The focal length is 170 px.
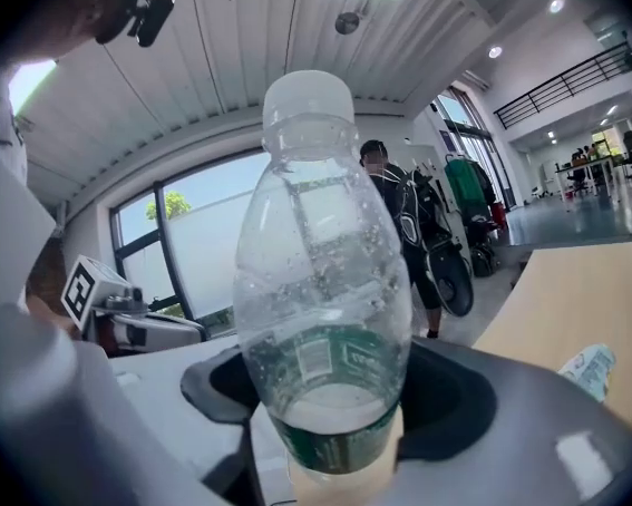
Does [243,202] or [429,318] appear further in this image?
[243,202]

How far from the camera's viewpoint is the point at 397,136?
78.00 inches

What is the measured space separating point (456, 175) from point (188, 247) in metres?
3.692

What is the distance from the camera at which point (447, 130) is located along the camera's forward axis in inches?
87.56

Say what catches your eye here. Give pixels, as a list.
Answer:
- dark green label (332, 435)
- plastic bottle (324, 262)

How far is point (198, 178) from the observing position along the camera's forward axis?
72.08 inches

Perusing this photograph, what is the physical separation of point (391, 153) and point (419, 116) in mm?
1815

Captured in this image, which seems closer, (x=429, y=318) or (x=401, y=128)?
(x=429, y=318)

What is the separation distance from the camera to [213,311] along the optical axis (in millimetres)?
1778

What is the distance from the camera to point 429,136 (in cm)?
211.1

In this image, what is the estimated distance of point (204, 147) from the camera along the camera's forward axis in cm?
155.1

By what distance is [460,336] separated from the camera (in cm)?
100.0

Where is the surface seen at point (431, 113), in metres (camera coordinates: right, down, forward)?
(2.114, -2.671, 2.208)

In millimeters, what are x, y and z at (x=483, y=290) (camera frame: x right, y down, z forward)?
(1772, 401, 1292)

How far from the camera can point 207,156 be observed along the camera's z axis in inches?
67.41

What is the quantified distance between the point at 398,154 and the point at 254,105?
168.6 centimetres

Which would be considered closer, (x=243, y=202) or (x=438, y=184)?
(x=438, y=184)

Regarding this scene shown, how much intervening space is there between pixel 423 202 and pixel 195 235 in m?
2.241
